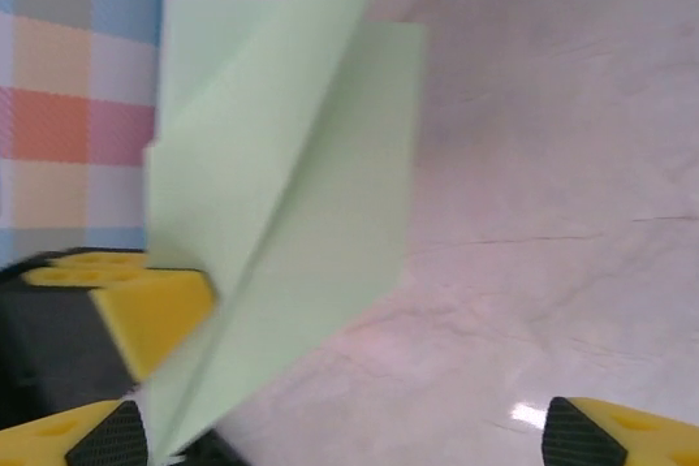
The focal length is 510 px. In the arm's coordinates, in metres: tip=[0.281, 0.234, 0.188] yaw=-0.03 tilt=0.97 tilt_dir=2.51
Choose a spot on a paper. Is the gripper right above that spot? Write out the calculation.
Paper: at (324, 257)
Going straight down, the gripper lands at: (682, 323)
Error right in the picture ~ -0.077 m
Error up in the picture ~ 0.029 m
Picture right, in the arm's axes = (cos(yaw), sin(yaw)) = (cos(-0.03), sin(-0.03)) = (1.000, -0.030)
Picture up, in the arm's axes = (-sin(yaw), cos(yaw)) = (0.030, 1.000)
Move = error right * picture right + error up * picture up = -0.077 * (1.000, -0.030) + 0.029 * (0.030, 1.000) = (-0.076, 0.031) m
Goal = tip + move = (0.281, 0.234) + (-0.076, 0.031) = (0.205, 0.265) m
Distance to move = sqrt((-0.076)**2 + 0.031**2) = 0.082 m
Lined up (within 0.02 m)? 0.082 >= 0.02, so no
